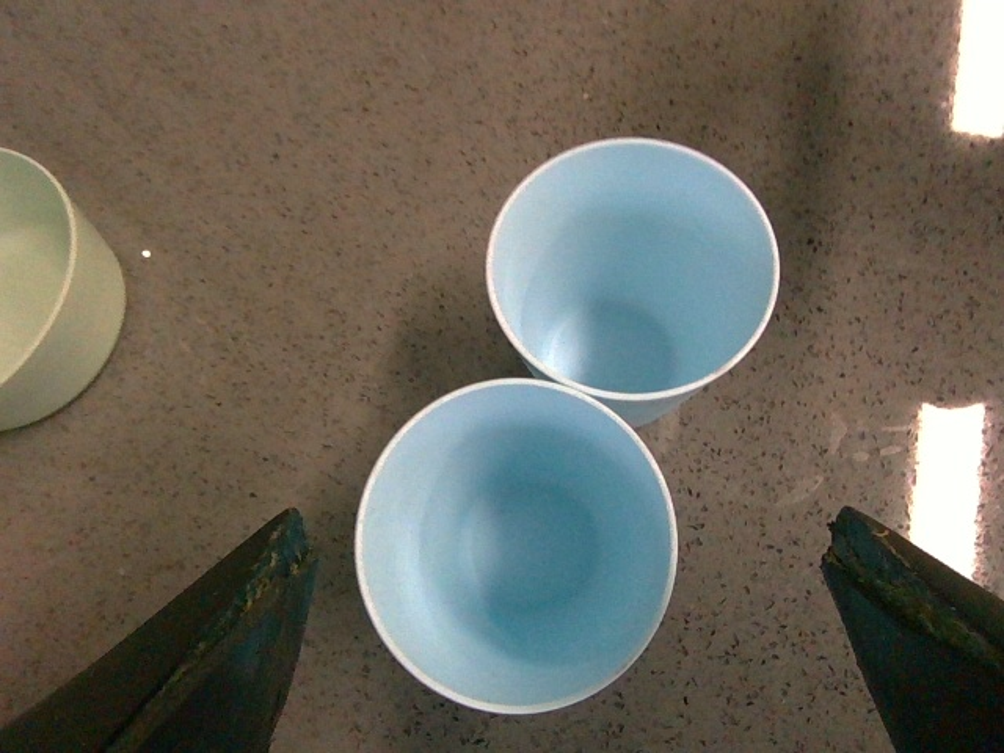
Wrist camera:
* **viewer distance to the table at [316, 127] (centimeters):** 28.8
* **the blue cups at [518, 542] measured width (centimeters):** 7.3
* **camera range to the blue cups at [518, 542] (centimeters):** 22.5
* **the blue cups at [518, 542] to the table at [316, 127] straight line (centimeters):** 20.8
